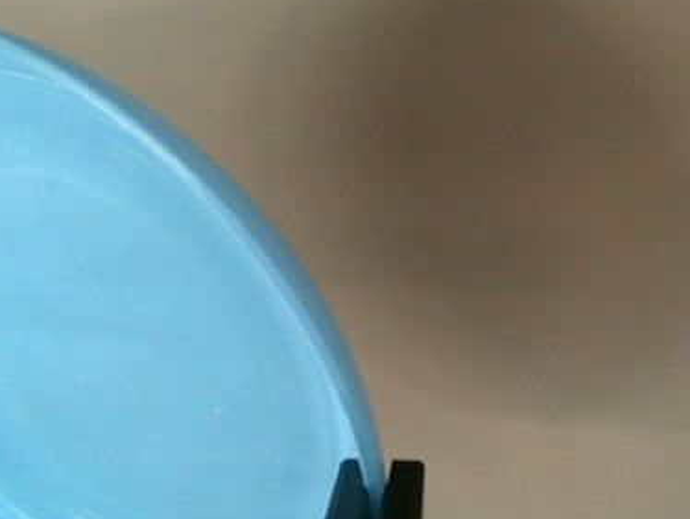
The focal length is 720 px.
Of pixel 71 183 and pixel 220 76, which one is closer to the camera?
pixel 71 183

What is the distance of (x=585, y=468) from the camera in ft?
1.090

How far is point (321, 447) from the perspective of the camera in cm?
17.0

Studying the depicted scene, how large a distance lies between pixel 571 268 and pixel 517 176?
44 mm

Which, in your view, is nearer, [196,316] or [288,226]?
[196,316]

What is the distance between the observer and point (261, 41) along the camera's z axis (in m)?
0.294

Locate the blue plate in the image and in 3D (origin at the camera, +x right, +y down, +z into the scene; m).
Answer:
(59,335), at (-0.071, 0.019, 0.188)

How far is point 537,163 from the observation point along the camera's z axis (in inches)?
10.24

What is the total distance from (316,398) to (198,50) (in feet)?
0.658

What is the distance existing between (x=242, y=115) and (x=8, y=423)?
0.527 ft

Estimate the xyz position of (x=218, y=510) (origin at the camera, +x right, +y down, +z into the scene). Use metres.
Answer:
(-0.033, 0.066, 0.194)

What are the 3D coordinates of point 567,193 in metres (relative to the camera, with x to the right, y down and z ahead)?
(0.083, -0.025, 0.260)

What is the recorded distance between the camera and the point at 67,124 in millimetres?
149

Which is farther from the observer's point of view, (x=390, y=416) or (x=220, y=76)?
(x=390, y=416)

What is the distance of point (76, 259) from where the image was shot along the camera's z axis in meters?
0.171

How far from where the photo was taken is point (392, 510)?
136mm

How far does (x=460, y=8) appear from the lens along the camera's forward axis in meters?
0.244

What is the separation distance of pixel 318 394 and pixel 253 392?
0.056ft
